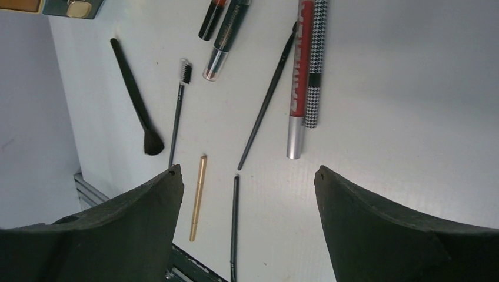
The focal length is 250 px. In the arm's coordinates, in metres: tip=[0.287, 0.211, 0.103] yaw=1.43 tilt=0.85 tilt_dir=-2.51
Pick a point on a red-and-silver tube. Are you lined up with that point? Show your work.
Red-and-silver tube: at (303, 57)
Going straight down, the gripper lands at: (318, 133)
Offset right in the picture ≈ -0.013 m
Offset up in the picture ≈ 0.063 m
Picture right, in the arm's axes = (cos(yaw), sin(yaw)) = (cos(1.43), sin(1.43)) = (0.140, 0.990)
Picture up, in the arm's axes = (-sin(yaw), cos(yaw)) = (-0.990, 0.140)
Move = offset right · picture right + offset up · picture up = -0.013 · (0.140, 0.990) + 0.063 · (-0.990, 0.140) = (-0.064, -0.004) m
New position = tip + move = (0.287, 0.211) + (-0.064, -0.004) = (0.223, 0.207) m
Distance to move = √((-0.064)² + (-0.004)²) = 0.064 m
Lined up (within 0.02 m)? 0.064 ≥ 0.02, so no
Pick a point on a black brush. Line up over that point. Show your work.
Black brush: at (153, 142)
Going straight down, the gripper lands at: (318, 133)
Offset right in the picture ≈ -0.251 m
Offset up in the picture ≈ -0.058 m
Picture right, in the arm's axes = (cos(yaw), sin(yaw)) = (cos(1.43), sin(1.43)) = (0.140, 0.990)
Picture up, in the arm's axes = (-sin(yaw), cos(yaw)) = (-0.990, 0.140)
Move = offset right · picture right + offset up · picture up = -0.251 · (0.140, 0.990) + (-0.058) · (-0.990, 0.140) = (0.022, -0.257) m
New position = tip + move = (0.287, 0.211) + (0.022, -0.257) = (0.309, -0.046) m
Distance to move = √(0.022² + (-0.257)²) = 0.258 m
Lined up already (within 0.02 m)? 0.258 ≥ 0.02, so no
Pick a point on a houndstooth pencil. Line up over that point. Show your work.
Houndstooth pencil: at (312, 76)
Going straight down, the gripper lands at: (318, 133)
Offset right in the picture ≈ -0.006 m
Offset up in the picture ≈ 0.049 m
Picture right, in the arm's axes = (cos(yaw), sin(yaw)) = (cos(1.43), sin(1.43)) = (0.140, 0.990)
Picture up, in the arm's axes = (-sin(yaw), cos(yaw)) = (-0.990, 0.140)
Move = offset right · picture right + offset up · picture up = -0.006 · (0.140, 0.990) + 0.049 · (-0.990, 0.140) = (-0.049, 0.001) m
New position = tip + move = (0.287, 0.211) + (-0.049, 0.001) = (0.238, 0.212) m
Distance to move = √((-0.049)² + 0.001²) = 0.049 m
Lined up already (within 0.02 m)? 0.049 ≥ 0.02, so no
